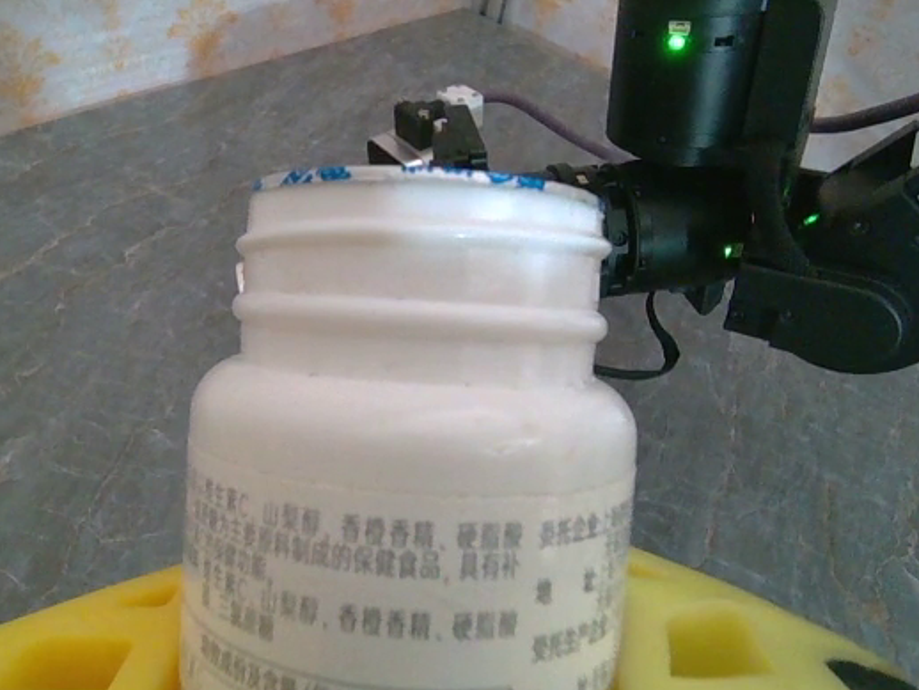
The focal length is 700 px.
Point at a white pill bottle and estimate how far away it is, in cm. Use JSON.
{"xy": [407, 525], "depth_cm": 5.4}
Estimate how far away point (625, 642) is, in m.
0.066
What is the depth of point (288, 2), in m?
0.576
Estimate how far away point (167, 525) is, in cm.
28.1
